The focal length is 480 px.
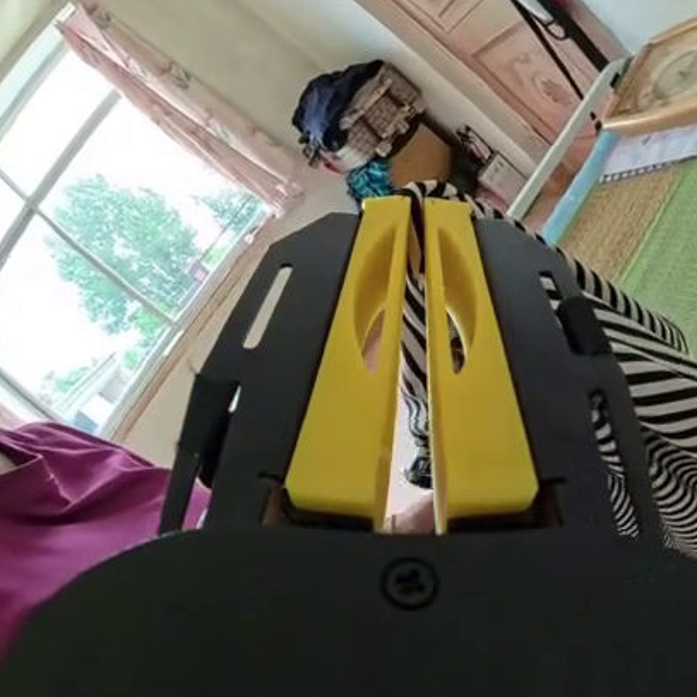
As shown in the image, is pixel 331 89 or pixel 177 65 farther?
pixel 177 65

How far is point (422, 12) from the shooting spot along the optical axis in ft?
6.107

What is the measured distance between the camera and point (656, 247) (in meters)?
0.790

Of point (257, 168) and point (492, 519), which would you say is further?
point (257, 168)

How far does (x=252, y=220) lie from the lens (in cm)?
359.7

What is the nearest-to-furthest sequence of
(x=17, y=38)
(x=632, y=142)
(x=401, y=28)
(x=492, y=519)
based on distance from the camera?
(x=492, y=519), (x=632, y=142), (x=401, y=28), (x=17, y=38)

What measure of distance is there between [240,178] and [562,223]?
102.64 inches

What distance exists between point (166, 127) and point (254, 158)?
2.221 feet

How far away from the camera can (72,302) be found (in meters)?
3.743

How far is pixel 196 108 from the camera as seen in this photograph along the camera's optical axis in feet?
9.916

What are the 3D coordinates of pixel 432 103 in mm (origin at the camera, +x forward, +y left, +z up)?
(2495, -476, 1407)

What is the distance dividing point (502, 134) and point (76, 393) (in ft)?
13.084

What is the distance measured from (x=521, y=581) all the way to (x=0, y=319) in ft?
15.436

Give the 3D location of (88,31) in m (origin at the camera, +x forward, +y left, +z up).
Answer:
(2.728, 2.021, 2.137)

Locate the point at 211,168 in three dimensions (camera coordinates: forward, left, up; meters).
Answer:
(3.433, 1.084, 1.319)

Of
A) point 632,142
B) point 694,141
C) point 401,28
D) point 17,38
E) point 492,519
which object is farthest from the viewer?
point 17,38

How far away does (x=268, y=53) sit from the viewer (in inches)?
119.54

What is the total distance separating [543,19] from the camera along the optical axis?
1200 millimetres

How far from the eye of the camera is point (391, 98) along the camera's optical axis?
2.391 m

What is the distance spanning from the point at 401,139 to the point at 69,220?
2.792 m

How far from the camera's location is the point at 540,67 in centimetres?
160.6

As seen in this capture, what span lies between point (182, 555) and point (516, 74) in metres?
2.257
